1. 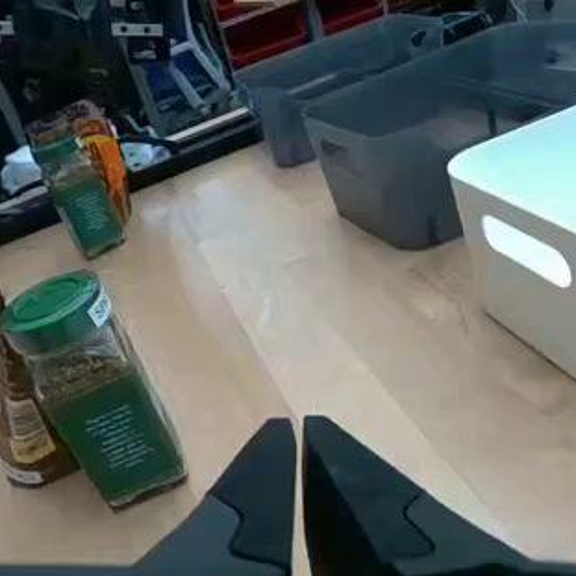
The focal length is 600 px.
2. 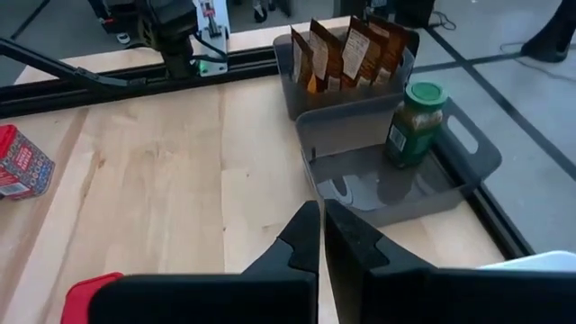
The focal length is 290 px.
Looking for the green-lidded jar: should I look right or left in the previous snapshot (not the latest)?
Left
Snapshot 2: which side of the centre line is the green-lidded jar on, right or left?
Right
